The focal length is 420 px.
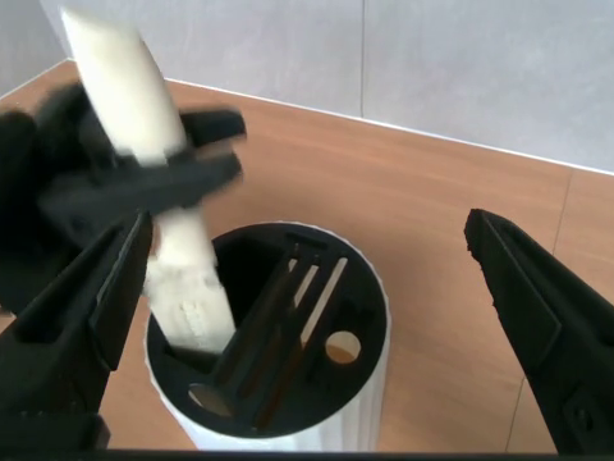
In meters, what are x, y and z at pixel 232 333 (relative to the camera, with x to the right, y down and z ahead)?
(-0.044, 0.060, 0.241)

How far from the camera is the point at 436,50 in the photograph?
0.549 meters

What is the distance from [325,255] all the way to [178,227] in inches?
4.50

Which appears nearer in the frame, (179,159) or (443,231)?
(179,159)

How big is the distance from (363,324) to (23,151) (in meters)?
0.194

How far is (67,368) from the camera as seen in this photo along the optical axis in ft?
0.232

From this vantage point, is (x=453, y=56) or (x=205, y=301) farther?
(x=453, y=56)

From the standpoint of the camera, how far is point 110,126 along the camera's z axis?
0.163 meters

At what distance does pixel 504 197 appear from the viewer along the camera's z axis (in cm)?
53.9

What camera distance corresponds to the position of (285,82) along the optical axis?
719 millimetres

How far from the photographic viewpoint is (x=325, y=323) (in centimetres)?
25.1

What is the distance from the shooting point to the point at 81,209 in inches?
6.57

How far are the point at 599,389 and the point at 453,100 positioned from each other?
0.571 meters

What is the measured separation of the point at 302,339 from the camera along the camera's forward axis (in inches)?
9.81

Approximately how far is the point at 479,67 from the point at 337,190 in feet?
0.770

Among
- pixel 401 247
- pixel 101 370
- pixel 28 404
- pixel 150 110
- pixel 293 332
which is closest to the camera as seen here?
pixel 28 404

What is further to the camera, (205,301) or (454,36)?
(454,36)

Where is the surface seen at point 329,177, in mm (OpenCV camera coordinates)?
(31, -77, 604)

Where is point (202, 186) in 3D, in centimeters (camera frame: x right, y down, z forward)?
(-4.2, -1.8, 16.4)

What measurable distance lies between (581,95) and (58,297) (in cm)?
58.2

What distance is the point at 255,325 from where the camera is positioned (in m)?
0.245

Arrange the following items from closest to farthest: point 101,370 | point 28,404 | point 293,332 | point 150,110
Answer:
1. point 28,404
2. point 101,370
3. point 150,110
4. point 293,332

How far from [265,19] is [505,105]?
1.232 ft
